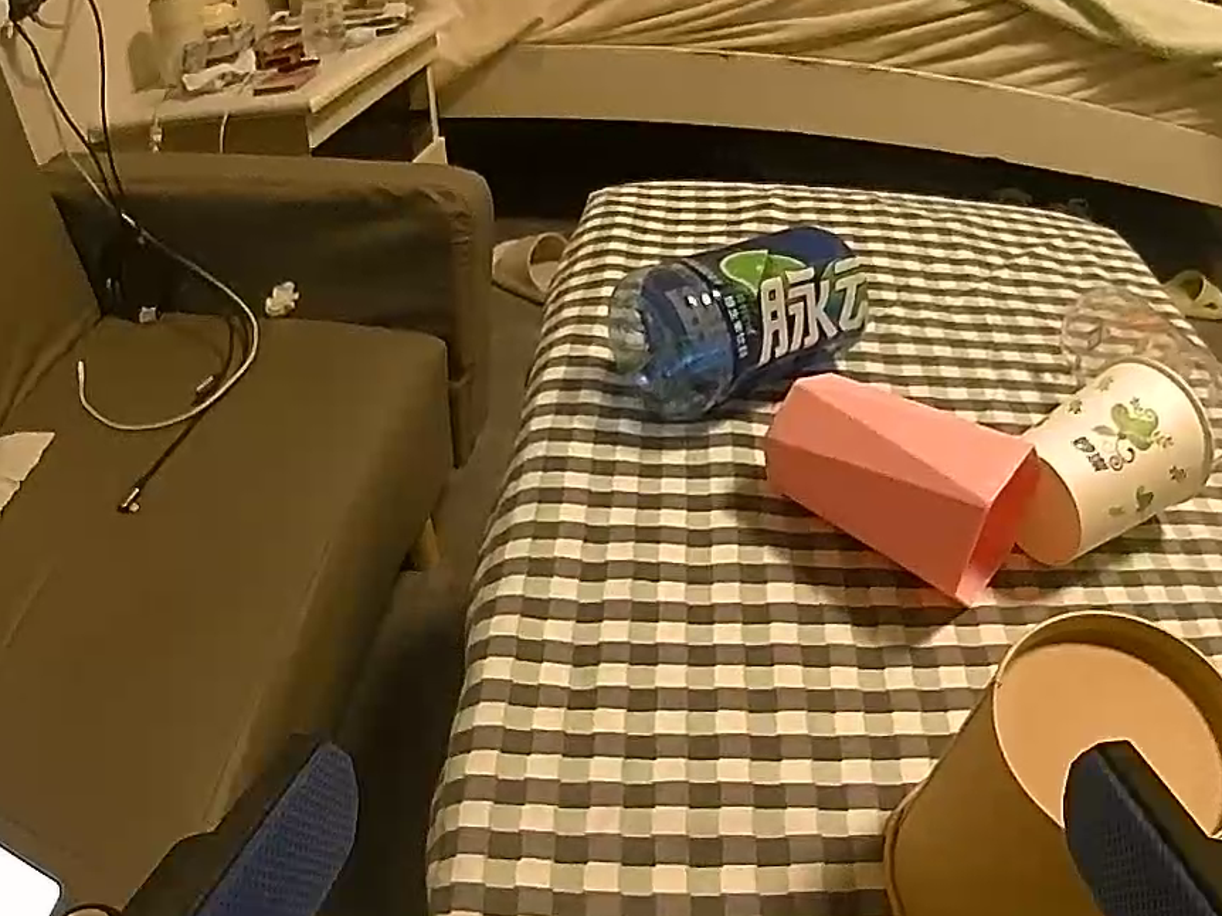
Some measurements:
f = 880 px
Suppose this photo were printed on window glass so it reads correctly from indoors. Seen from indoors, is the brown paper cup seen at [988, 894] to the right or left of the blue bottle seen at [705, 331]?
Right.

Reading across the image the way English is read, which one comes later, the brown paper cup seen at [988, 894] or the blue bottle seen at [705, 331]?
The brown paper cup.

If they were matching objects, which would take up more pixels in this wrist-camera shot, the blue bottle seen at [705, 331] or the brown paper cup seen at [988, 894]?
The brown paper cup.

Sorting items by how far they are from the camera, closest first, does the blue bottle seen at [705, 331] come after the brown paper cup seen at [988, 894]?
Yes.

